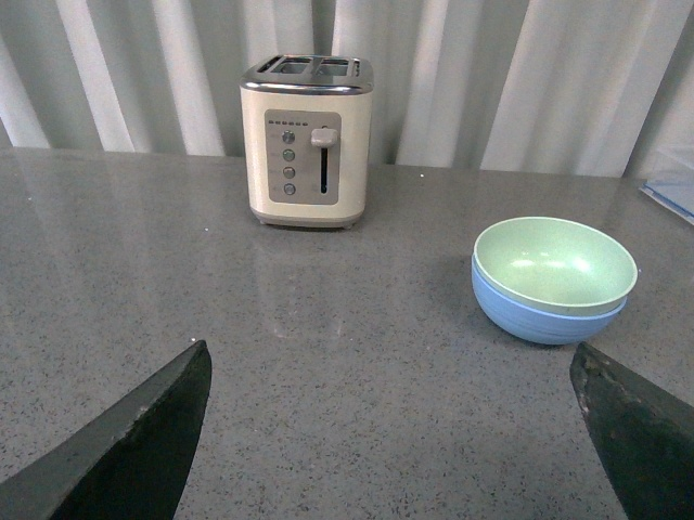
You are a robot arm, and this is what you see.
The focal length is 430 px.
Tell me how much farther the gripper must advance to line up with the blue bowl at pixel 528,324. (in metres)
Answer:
0.204 m
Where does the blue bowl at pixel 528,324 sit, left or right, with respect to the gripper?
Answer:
Right
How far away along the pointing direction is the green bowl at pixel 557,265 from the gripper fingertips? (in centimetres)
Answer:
30.0 cm
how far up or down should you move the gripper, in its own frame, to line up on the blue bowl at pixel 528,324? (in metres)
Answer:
0.148 m down
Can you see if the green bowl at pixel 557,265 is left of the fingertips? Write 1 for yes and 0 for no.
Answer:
0
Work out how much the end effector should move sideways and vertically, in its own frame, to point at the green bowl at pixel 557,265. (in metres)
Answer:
0.205 m to the right; 0.148 m down
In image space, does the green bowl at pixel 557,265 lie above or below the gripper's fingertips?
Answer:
Above
